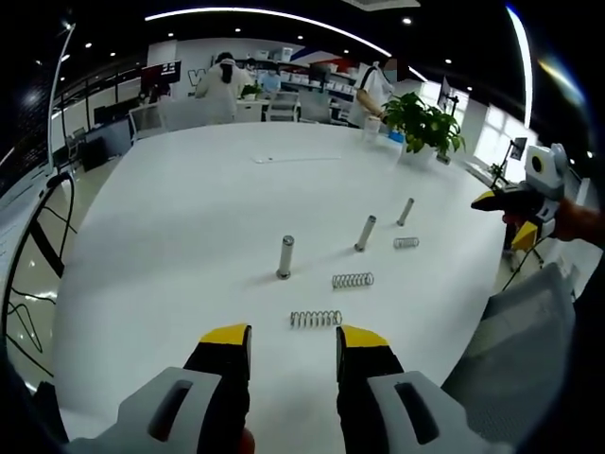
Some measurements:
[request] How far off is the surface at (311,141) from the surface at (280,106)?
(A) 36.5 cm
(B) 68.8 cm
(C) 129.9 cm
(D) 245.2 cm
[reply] D
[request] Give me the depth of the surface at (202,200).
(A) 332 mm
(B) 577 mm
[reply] A
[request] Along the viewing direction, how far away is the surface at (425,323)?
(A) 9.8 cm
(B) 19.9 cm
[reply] B
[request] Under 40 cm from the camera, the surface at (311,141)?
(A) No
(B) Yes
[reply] A
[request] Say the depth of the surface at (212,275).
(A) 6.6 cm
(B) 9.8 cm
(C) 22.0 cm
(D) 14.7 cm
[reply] C
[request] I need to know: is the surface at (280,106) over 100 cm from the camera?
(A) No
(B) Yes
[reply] B
